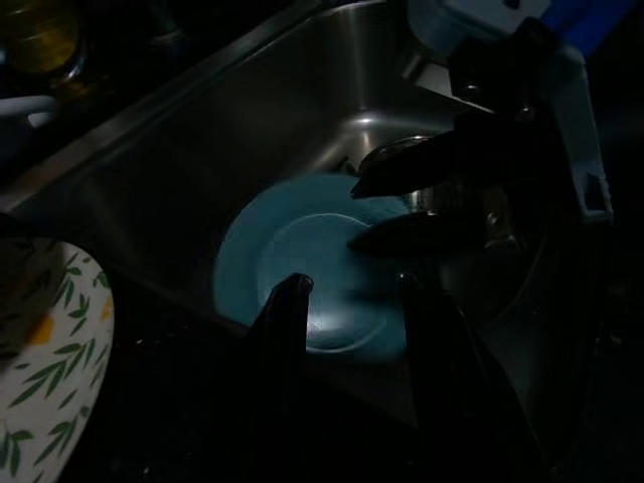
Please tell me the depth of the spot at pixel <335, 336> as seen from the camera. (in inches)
Roughly 8.3 inches.

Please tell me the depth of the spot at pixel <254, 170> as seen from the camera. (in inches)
Roughly 19.3 inches.

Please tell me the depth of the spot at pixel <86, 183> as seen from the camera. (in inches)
Roughly 12.9 inches.

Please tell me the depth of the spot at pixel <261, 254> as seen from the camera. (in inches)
Roughly 8.9 inches.

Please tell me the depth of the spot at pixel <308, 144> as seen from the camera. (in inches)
Roughly 22.2 inches.

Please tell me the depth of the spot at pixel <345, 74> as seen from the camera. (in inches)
Roughly 22.1 inches.

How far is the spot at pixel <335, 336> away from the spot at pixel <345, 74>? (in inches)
About 17.6 inches, straight-line.

